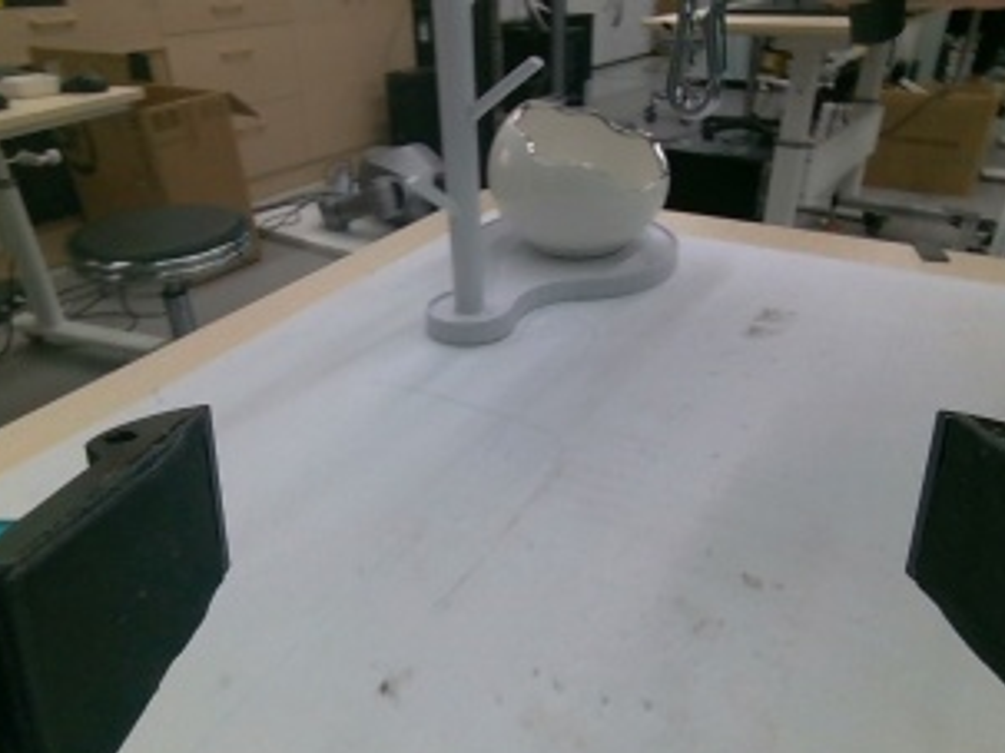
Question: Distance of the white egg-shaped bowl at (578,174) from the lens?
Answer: The camera is 48.5 cm from the white egg-shaped bowl at (578,174).

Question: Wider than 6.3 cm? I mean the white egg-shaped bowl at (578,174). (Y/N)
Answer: Y

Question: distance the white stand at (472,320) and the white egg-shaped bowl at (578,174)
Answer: Around 12.8 cm.

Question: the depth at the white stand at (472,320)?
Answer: Around 45.5 cm.

